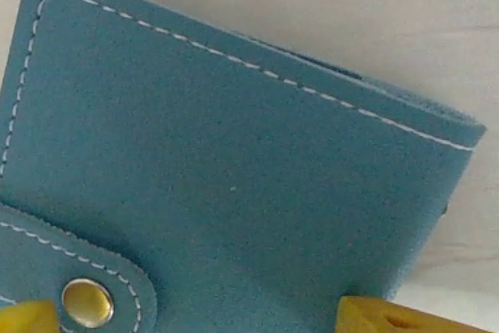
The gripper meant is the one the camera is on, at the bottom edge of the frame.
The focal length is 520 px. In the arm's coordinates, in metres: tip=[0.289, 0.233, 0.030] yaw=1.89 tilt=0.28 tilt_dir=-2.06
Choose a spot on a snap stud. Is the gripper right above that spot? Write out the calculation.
Snap stud: at (87, 301)
Going straight down, the gripper lands at: (196, 323)
Gap right in the picture ~ -0.020 m
Gap up in the picture ~ 0.003 m
Picture right, in the arm's axes = (cos(yaw), sin(yaw)) = (cos(1.89), sin(1.89)) = (-0.314, 0.949)
Picture up, in the arm's axes = (-sin(yaw), cos(yaw)) = (-0.949, -0.314)
Move = gap right * picture right + gap up * picture up = -0.020 * (-0.314, 0.949) + 0.003 * (-0.949, -0.314) = (0.003, -0.020) m
Goal = tip + move = (0.289, 0.233) + (0.003, -0.020) = (0.292, 0.213) m
Length of the move = sqrt(0.003**2 + (-0.020)**2) = 0.02022 m
Lined up (within 0.02 m)? 0.02022 >= 0.02, so no
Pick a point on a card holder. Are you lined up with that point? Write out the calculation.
Card holder: at (219, 171)
Going straight down, the gripper lands at: (196, 323)
Gap right in the picture ~ 0.004 m
Gap up in the picture ~ 0.029 m
Picture right, in the arm's axes = (cos(yaw), sin(yaw)) = (cos(1.89), sin(1.89)) = (-0.314, 0.949)
Picture up, in the arm's axes = (-sin(yaw), cos(yaw)) = (-0.949, -0.314)
Move = gap right * picture right + gap up * picture up = 0.004 * (-0.314, 0.949) + 0.029 * (-0.949, -0.314) = (-0.029, -0.005) m
Goal = tip + move = (0.289, 0.233) + (-0.029, -0.005) = (0.260, 0.228) m
Length of the move = sqrt((-0.029)**2 + (-0.005)**2) = 0.029 m
Lined up (within 0.02 m)? 0.029 >= 0.02, so no
